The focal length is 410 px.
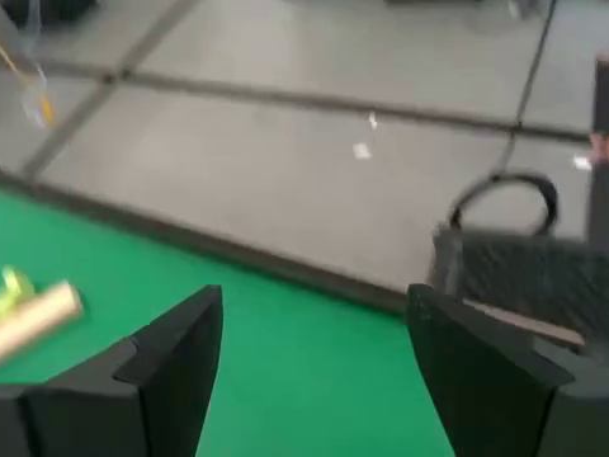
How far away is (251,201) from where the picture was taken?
152.1 centimetres

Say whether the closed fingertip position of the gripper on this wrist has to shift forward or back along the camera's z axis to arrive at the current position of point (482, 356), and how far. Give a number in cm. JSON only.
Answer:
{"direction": "back", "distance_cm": 3.5}

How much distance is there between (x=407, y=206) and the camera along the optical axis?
4.638 feet

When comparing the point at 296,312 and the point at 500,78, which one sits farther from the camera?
the point at 500,78

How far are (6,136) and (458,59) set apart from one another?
222.8cm

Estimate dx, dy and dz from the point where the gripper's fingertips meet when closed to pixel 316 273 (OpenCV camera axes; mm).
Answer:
(8, 19, 241)

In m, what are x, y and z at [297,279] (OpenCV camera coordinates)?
(-0.007, 0.045, 0.355)

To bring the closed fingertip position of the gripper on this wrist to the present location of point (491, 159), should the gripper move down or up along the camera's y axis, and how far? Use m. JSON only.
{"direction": "up", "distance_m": 0.261}

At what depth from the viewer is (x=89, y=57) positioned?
2307 mm

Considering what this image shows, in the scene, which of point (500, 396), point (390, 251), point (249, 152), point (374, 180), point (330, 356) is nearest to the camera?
point (500, 396)

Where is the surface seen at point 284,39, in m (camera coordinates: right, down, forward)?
(-0.104, -0.970, 2.099)

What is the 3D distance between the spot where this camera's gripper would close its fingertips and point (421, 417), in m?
0.227

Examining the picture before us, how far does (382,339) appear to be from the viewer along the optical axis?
0.325 metres

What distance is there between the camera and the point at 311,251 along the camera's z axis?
136.1cm

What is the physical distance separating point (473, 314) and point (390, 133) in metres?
1.605

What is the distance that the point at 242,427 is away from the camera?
30.2 cm

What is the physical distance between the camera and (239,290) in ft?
1.207

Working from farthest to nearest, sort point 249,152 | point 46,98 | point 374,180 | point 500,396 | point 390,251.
point 46,98 → point 249,152 → point 374,180 → point 390,251 → point 500,396

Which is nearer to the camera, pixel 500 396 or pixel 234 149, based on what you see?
pixel 500 396

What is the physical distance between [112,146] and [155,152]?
249 millimetres

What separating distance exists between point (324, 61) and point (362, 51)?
0.183m

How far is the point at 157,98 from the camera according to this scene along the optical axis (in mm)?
1978

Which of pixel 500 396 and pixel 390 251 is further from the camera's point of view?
pixel 390 251

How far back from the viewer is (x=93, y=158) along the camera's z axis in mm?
1798

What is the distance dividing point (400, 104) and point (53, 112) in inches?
69.07

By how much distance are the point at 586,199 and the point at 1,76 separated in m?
3.043

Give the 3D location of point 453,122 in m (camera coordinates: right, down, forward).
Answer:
(0.564, -0.403, 1.599)
